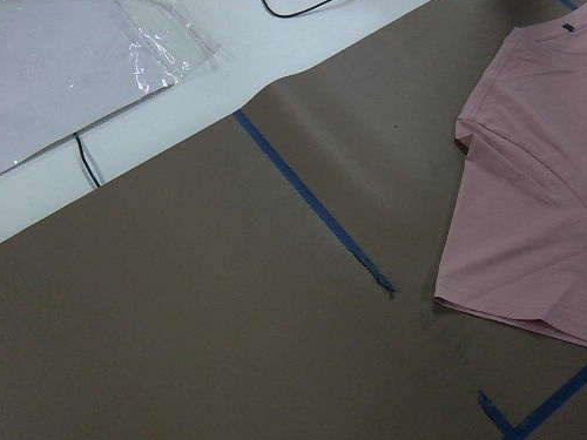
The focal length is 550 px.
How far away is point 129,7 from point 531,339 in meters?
0.696

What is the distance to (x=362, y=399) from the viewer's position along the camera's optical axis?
0.435 metres

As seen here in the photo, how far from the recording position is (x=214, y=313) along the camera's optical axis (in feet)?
1.561

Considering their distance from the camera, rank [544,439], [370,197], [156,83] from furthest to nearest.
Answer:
[156,83], [370,197], [544,439]

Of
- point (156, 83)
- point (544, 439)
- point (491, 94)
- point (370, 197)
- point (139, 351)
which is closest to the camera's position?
point (544, 439)

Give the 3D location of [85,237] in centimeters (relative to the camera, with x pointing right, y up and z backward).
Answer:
(-19.5, -1.7, -51.7)

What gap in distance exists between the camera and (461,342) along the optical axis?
453 mm

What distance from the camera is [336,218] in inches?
20.23

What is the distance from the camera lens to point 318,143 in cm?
55.4

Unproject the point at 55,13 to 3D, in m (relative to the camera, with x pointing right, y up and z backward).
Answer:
(-0.340, 0.296, -0.801)

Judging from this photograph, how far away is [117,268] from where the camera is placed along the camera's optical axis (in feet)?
1.643

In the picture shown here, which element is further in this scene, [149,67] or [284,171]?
[149,67]

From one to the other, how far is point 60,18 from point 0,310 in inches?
19.14

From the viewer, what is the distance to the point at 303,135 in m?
0.560

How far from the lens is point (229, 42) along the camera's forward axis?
772 millimetres

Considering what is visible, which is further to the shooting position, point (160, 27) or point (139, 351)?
point (160, 27)

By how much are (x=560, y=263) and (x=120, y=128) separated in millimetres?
535

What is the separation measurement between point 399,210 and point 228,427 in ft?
0.808

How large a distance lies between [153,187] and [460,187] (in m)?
0.299

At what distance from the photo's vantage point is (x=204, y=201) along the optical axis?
53.0 cm

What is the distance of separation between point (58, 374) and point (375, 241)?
29.6 centimetres

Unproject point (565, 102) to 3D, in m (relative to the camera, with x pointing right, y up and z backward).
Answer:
(0.284, 0.123, -0.567)

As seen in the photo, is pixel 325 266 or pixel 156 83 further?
pixel 156 83
